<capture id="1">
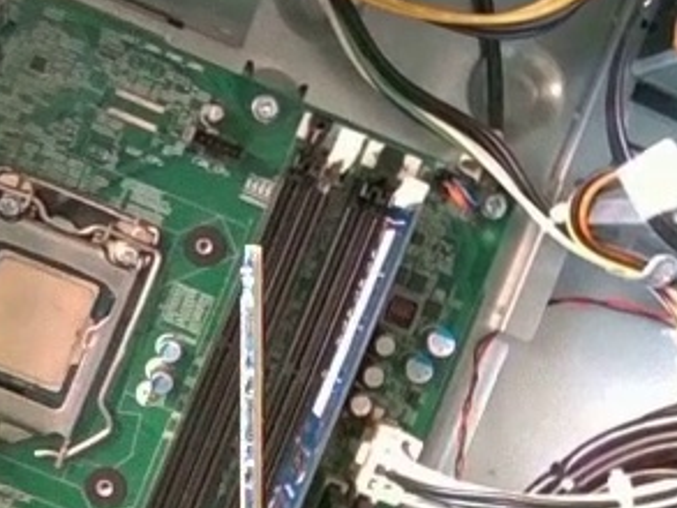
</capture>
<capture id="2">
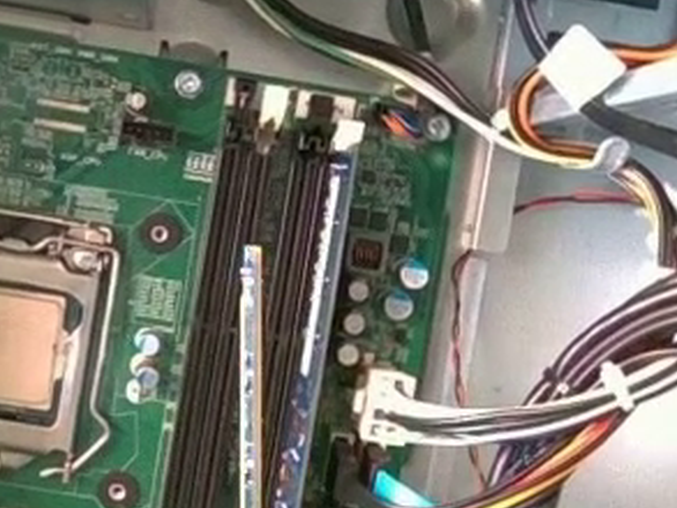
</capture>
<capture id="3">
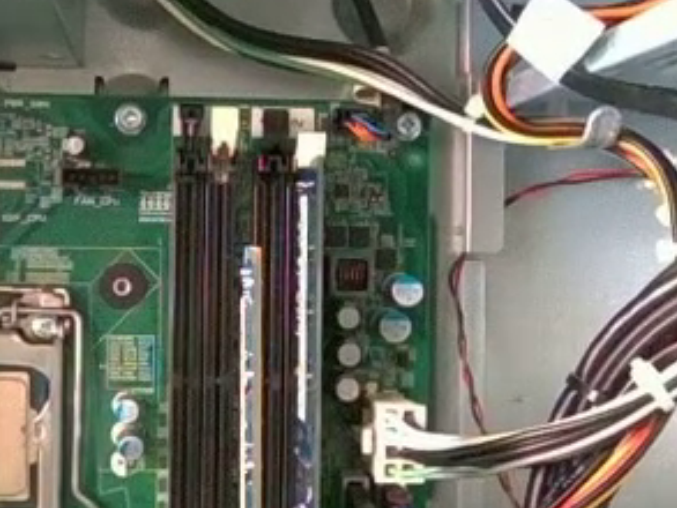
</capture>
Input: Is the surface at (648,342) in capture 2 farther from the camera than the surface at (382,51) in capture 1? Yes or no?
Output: no
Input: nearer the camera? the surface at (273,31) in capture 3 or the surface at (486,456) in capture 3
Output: the surface at (486,456) in capture 3
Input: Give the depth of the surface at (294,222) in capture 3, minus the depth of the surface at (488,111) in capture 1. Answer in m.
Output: -0.056 meters
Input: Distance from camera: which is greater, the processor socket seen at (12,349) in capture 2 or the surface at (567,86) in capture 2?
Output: the processor socket seen at (12,349) in capture 2
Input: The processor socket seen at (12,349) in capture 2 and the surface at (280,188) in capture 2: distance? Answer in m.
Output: 0.088 meters
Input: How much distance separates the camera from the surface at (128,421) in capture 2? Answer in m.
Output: 0.259 meters
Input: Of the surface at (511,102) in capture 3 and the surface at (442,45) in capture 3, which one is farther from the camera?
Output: the surface at (442,45) in capture 3
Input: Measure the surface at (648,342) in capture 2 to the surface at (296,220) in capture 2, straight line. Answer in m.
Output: 0.094 meters
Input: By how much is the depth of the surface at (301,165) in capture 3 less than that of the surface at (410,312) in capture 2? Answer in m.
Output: 0.046 meters
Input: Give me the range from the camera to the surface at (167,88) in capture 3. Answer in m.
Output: 0.243 meters
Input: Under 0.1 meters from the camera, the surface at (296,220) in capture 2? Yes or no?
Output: no
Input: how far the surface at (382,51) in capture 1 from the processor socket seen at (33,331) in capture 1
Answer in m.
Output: 0.126 meters
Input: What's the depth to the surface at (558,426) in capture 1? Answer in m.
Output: 0.299 meters
